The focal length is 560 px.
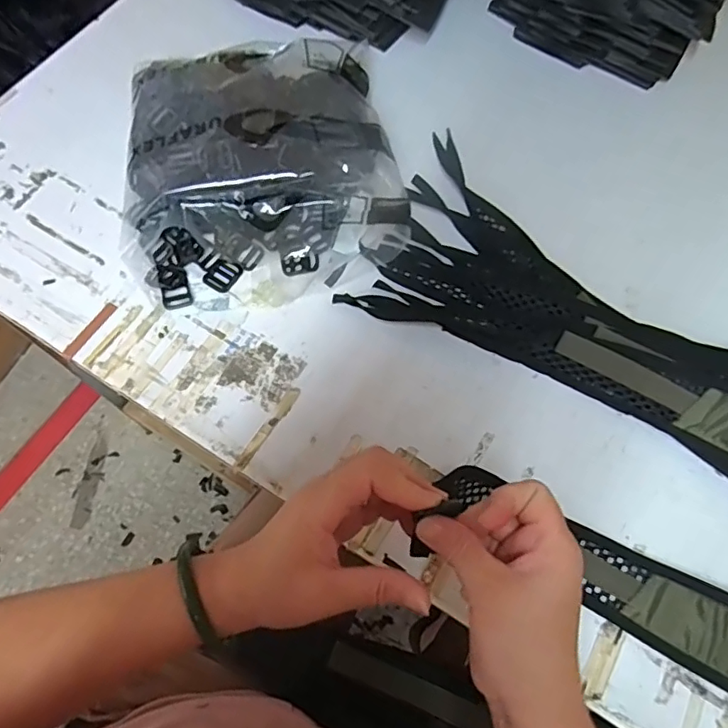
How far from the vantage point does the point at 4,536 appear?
1.115 meters

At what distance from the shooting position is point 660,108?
640 mm

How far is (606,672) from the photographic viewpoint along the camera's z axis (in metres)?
0.426

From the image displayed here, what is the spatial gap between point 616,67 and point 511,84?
12.0cm

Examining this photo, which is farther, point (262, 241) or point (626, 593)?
point (262, 241)

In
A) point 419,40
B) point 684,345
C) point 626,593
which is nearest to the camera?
point 626,593

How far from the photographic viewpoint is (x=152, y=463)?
3.894 ft

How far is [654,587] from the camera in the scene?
0.442 meters

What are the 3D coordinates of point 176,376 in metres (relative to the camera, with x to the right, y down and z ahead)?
(-0.168, 0.011, 0.499)

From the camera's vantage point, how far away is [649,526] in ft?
1.533

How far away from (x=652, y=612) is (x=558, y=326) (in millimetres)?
242

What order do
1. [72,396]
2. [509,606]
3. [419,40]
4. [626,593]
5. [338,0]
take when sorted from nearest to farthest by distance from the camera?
1. [509,606]
2. [626,593]
3. [338,0]
4. [419,40]
5. [72,396]

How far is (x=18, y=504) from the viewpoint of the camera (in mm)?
1139

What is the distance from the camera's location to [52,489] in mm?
1156

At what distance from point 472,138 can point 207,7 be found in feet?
1.135

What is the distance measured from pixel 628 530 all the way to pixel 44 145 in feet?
2.210

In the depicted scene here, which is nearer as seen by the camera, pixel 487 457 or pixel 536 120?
pixel 487 457

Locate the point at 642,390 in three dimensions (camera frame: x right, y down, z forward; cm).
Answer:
(24.3, 2.3, 48.7)

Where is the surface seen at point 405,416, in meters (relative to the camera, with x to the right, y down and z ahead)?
(0.037, 0.046, 0.495)

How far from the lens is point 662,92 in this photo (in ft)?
2.115

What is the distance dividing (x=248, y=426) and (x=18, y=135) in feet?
1.327

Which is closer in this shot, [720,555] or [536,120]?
[720,555]

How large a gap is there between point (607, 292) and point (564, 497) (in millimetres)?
201
